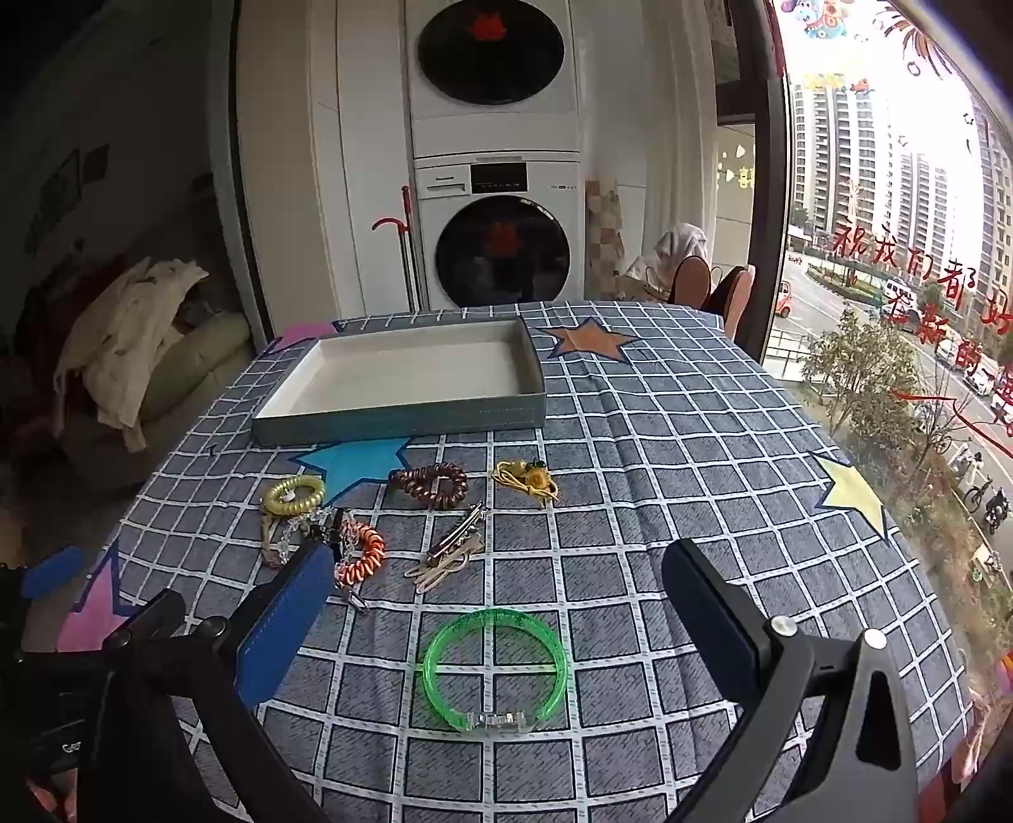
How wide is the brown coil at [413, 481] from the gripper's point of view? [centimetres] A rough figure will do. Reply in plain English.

The true width of the brown coil at [413, 481] is 5 centimeters.

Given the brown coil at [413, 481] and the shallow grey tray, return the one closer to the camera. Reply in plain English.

From the camera's viewpoint, the closer of the brown coil at [413, 481] and the shallow grey tray is the brown coil.

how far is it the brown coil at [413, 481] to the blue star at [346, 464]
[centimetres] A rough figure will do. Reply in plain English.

From the brown coil at [413, 481] to the blue star at [346, 464] it is 9 centimeters.

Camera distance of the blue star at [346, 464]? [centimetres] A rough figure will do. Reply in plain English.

The image puts the blue star at [346, 464] at a depth of 33 centimeters.

